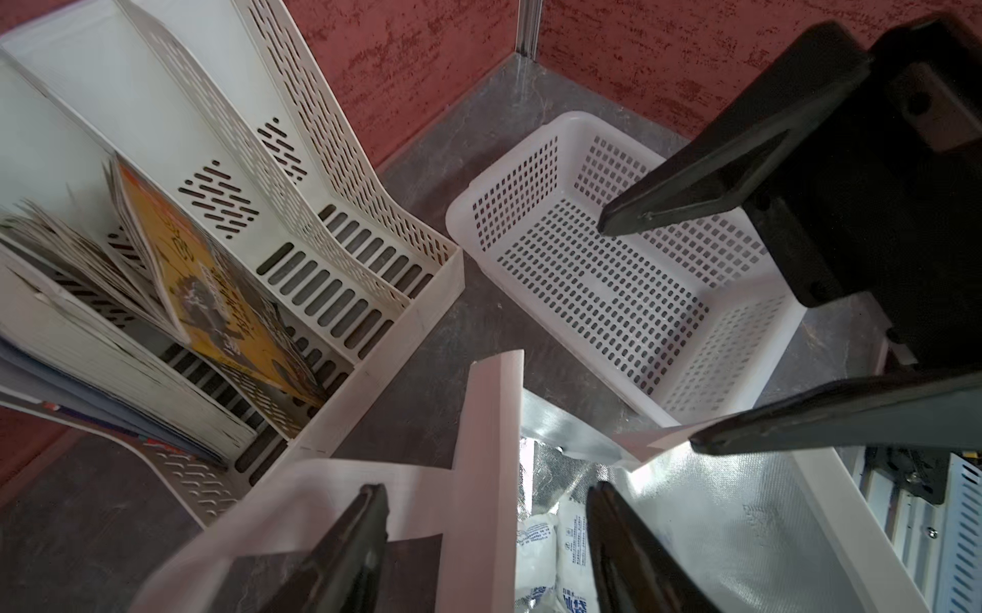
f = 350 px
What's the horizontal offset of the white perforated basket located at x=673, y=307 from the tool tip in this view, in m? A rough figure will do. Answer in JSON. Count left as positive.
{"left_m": -0.25}

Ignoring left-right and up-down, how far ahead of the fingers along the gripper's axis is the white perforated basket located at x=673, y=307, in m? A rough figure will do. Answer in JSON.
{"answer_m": 0.35}

